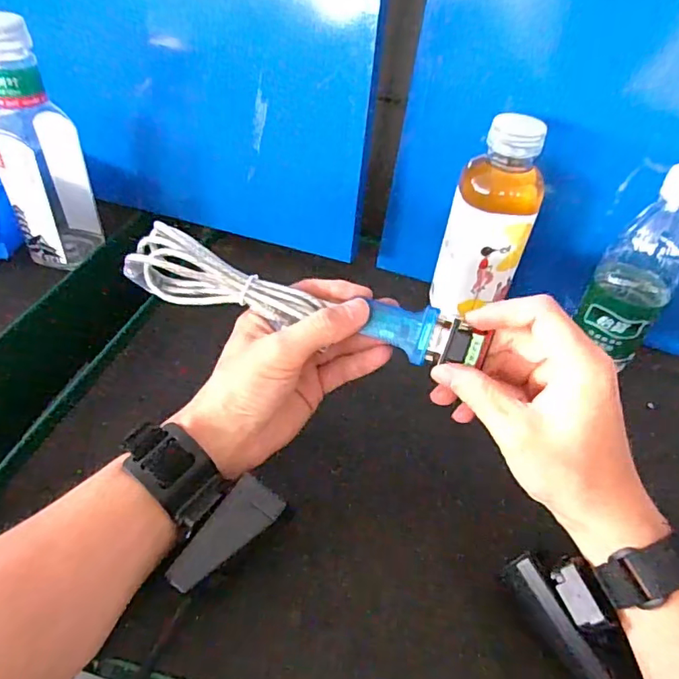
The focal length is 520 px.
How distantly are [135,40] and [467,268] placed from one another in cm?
34.7

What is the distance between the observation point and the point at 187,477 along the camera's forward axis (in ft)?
0.91

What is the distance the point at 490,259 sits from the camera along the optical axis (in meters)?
0.44

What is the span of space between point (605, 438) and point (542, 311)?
7.3 cm

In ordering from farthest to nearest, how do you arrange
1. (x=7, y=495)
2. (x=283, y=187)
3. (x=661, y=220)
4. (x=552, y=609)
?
1. (x=283, y=187)
2. (x=661, y=220)
3. (x=7, y=495)
4. (x=552, y=609)

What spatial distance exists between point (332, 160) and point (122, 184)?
210mm

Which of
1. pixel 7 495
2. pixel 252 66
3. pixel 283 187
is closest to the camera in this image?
pixel 7 495

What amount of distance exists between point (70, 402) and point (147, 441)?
142 mm

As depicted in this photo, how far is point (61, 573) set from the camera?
0.24m

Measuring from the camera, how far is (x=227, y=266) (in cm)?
32.5

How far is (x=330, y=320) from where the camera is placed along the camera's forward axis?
11.82 inches

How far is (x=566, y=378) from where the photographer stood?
27.0cm

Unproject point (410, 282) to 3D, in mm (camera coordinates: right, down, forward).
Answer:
(74, -58, 546)

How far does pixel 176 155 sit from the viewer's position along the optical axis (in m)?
0.50

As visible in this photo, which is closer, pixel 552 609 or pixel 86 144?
pixel 552 609

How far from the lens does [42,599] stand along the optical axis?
0.23 metres

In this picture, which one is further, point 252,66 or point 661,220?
point 252,66

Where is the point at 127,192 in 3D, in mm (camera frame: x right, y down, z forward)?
(-210, -145, 518)

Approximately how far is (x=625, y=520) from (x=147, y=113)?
1.617 ft

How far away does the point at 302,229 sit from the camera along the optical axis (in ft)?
1.70

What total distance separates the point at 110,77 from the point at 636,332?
501 millimetres

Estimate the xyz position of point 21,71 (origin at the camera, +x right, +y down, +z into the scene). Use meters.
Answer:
(-0.252, -0.211, 0.418)

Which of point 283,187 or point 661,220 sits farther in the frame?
point 283,187
